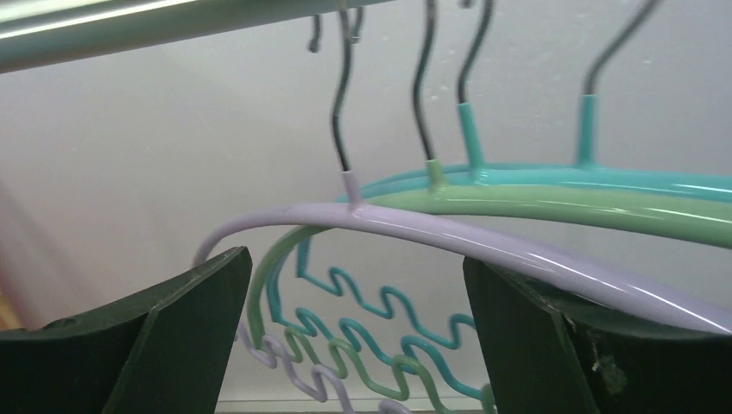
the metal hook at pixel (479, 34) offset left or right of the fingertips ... 4.9 in right.
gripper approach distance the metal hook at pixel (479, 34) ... 11.9 in.
